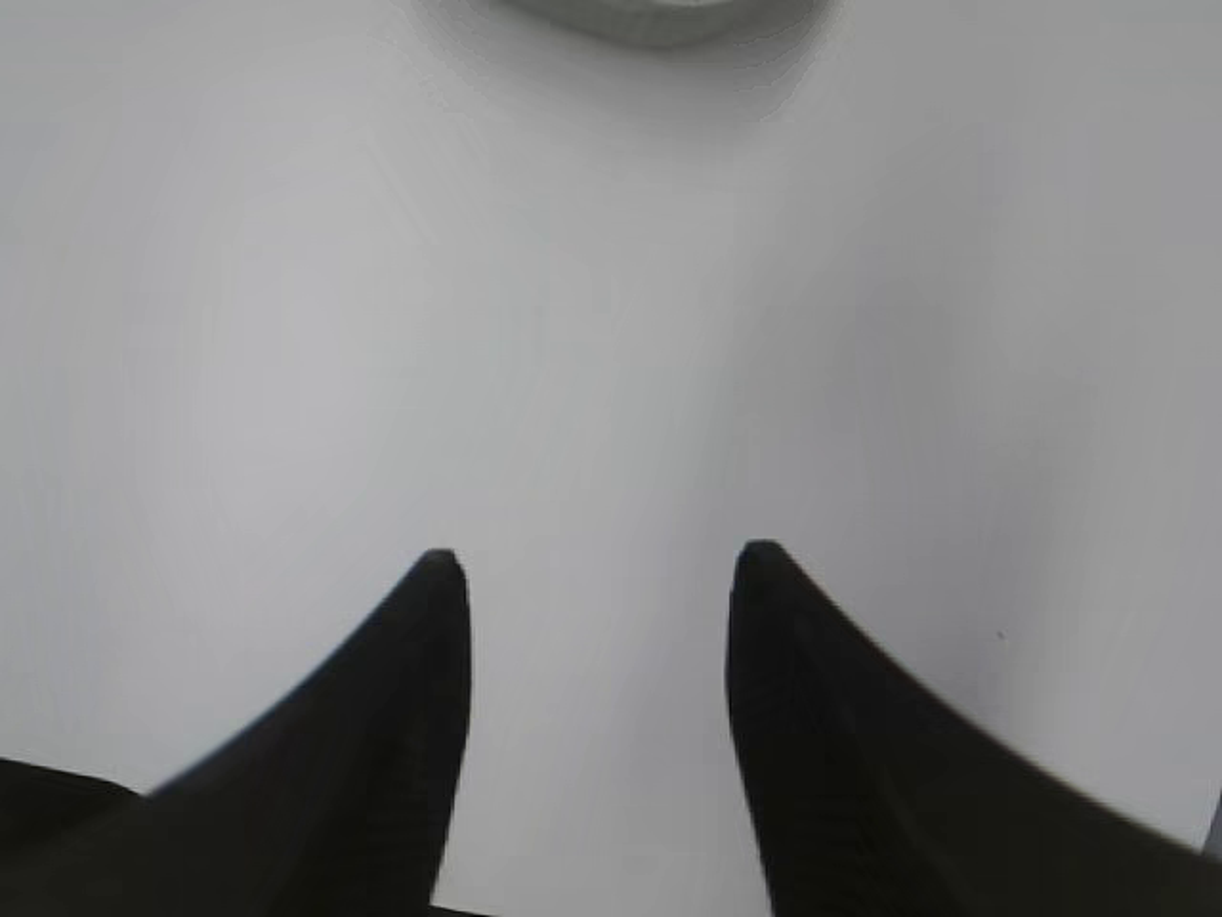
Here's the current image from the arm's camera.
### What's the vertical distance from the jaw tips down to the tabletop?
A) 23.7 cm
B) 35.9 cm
A)

